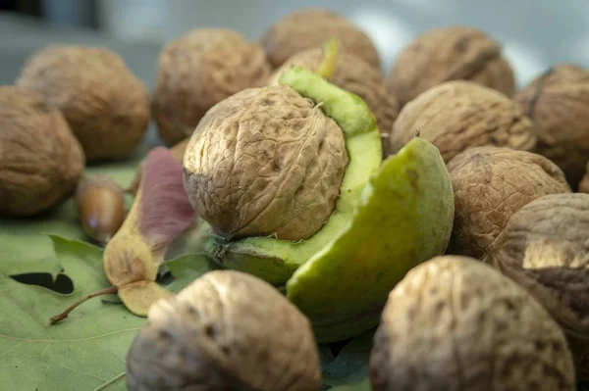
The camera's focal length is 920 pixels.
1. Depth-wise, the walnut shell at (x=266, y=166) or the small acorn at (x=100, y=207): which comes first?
The walnut shell.
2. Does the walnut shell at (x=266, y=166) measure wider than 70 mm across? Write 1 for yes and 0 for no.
0
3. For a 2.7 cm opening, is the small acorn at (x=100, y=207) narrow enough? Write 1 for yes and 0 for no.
1
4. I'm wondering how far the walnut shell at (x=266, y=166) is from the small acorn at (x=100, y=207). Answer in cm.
6.8 cm.
